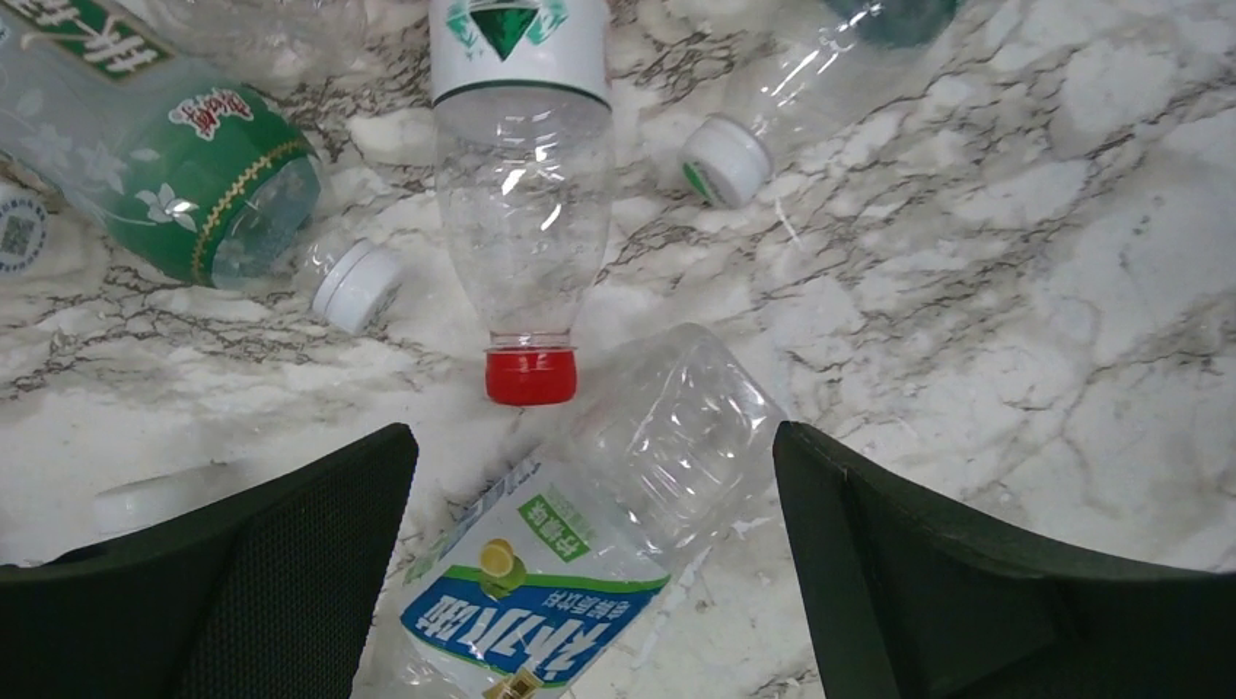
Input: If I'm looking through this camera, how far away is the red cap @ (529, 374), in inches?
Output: Roughly 8.4 in
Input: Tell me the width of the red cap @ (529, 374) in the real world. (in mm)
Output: Roughly 19 mm
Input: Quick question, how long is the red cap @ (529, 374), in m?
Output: Roughly 0.031 m
